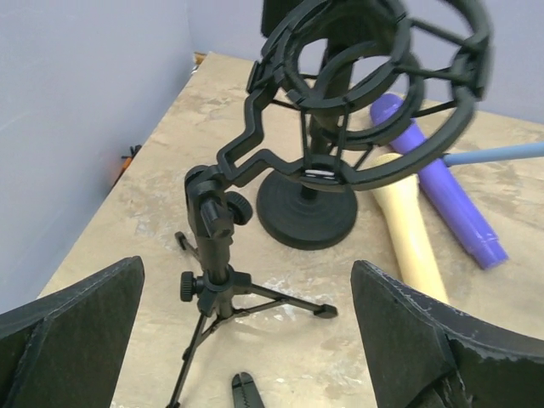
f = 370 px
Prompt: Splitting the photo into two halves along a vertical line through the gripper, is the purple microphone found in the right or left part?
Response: Right

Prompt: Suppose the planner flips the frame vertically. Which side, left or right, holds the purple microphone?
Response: Right

